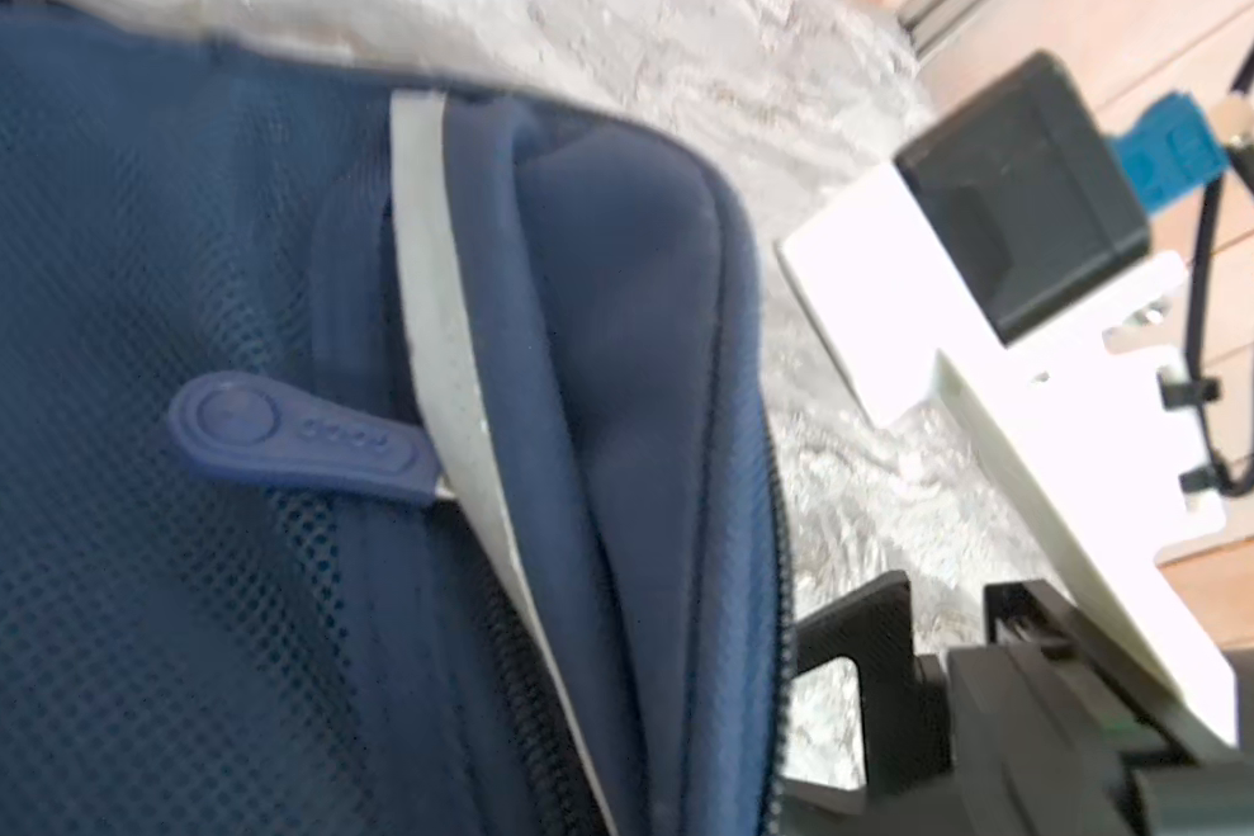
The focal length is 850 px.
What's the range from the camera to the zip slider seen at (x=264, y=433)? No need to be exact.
approx. 5 in
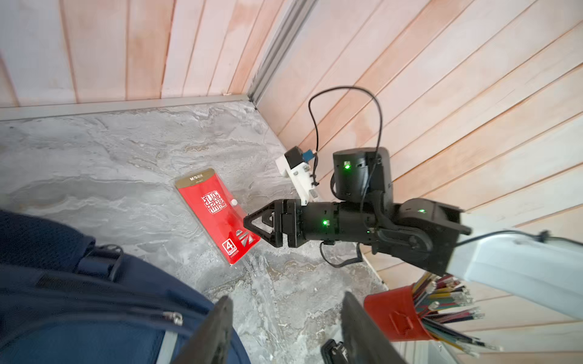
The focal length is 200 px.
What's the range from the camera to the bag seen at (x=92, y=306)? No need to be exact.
approx. 7 in
